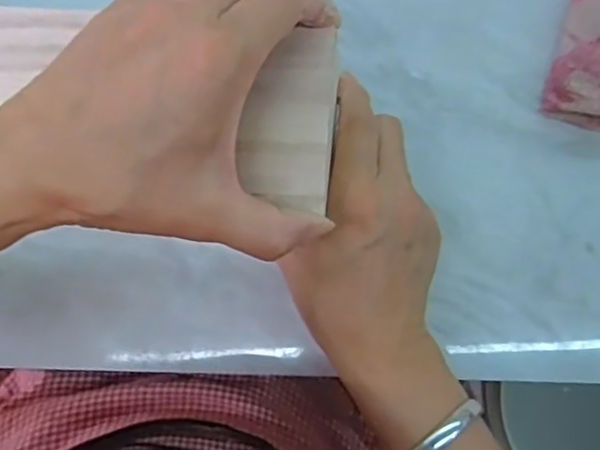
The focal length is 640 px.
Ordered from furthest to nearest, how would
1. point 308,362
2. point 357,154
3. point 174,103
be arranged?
1. point 308,362
2. point 357,154
3. point 174,103

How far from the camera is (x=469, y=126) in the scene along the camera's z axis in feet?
1.292

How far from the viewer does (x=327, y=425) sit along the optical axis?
1.363 ft

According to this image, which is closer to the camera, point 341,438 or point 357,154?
point 357,154

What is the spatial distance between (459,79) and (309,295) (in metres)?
0.174

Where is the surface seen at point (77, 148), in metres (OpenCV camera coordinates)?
(-0.078, -0.027, 0.232)

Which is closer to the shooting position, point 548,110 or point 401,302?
point 401,302

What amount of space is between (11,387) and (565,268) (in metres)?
0.358

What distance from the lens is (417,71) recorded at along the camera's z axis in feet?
1.321

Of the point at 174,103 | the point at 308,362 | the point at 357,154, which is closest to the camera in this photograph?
the point at 174,103

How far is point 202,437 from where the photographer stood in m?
0.379

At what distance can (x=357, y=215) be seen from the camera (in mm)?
311

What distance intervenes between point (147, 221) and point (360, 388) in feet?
0.466

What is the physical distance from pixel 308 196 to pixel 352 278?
0.056 meters

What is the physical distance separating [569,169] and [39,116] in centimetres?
30.6

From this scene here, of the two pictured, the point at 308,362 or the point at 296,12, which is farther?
the point at 308,362

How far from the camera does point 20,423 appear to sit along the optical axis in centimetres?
39.6

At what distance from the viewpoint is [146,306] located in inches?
15.83

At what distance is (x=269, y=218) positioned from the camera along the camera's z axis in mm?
260

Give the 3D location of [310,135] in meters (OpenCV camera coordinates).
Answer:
(0.005, -0.039, 0.283)

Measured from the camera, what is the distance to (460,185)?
39.5 cm

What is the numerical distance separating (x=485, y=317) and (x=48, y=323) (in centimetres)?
26.1

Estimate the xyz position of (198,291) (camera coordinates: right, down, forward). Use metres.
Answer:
(-0.061, 0.040, 0.402)
